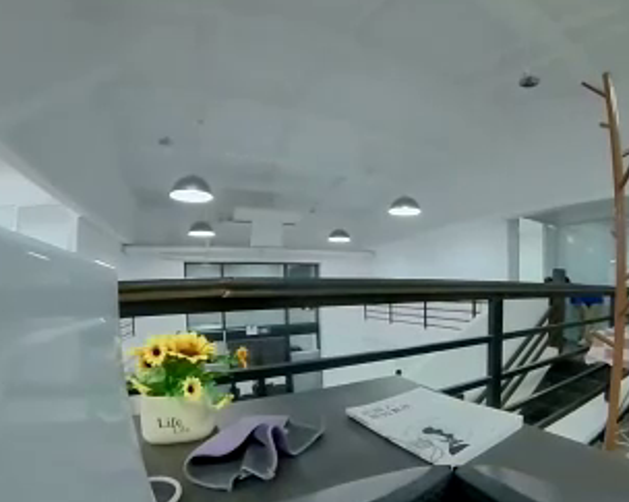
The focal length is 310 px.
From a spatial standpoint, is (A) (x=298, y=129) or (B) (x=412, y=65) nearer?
(B) (x=412, y=65)

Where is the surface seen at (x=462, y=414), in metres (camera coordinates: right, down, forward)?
(0.235, 0.277, 0.442)

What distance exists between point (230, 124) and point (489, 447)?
4.892m

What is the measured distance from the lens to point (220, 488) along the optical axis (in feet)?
1.104

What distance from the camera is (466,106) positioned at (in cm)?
380.9

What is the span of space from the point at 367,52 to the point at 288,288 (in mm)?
3338

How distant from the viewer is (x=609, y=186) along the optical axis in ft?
8.749

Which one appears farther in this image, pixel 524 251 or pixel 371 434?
pixel 524 251

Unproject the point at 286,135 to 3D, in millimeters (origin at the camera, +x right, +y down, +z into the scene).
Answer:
(-460, -1693, 4894)

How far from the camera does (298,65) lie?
3553mm

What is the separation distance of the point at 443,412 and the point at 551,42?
3743mm

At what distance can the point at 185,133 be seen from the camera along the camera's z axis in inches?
181.02

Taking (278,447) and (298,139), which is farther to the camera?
(298,139)

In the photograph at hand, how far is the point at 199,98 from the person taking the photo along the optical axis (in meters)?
4.005

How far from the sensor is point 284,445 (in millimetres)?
405

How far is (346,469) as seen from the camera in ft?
1.160

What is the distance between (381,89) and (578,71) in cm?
233.4

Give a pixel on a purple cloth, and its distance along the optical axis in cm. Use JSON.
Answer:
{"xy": [253, 443], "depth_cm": 40.0}
